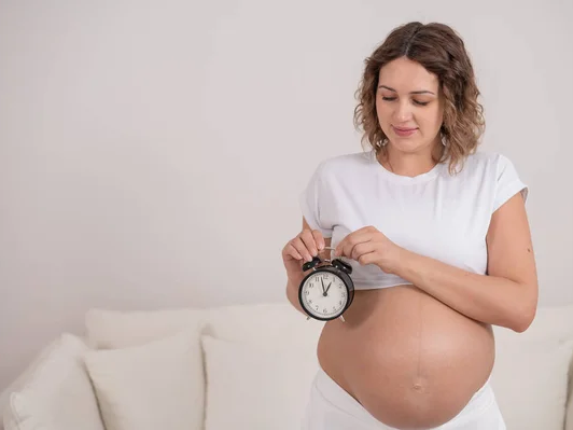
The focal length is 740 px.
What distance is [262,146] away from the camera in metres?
3.20

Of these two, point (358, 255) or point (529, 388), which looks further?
point (529, 388)

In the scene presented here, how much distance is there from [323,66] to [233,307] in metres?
1.09

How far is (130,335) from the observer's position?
3.01 metres

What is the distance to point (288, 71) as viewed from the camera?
3.15 m

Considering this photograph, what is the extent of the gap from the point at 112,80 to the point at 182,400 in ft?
4.51

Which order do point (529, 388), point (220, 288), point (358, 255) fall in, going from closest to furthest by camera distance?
point (358, 255), point (529, 388), point (220, 288)

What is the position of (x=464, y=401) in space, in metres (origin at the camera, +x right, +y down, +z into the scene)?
(0.41, 0.43, 1.69)

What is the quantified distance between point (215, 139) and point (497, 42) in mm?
1263

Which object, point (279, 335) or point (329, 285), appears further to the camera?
point (279, 335)

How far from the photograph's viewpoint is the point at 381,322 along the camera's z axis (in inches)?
68.2

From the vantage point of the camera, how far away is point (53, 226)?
3274 millimetres

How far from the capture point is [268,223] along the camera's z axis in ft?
10.7

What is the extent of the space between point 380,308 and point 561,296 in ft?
6.13

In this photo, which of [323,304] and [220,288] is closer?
[323,304]

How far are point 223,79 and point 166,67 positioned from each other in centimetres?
25

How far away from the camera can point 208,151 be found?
320 cm

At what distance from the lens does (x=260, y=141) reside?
126 inches

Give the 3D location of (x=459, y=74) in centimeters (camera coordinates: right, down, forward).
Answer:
(41, -33, 173)

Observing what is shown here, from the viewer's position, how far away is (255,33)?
313cm

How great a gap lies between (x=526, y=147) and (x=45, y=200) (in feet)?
6.91

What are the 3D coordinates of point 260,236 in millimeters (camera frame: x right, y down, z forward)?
(-118, 96, 3282)

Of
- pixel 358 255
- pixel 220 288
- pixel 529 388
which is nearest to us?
pixel 358 255
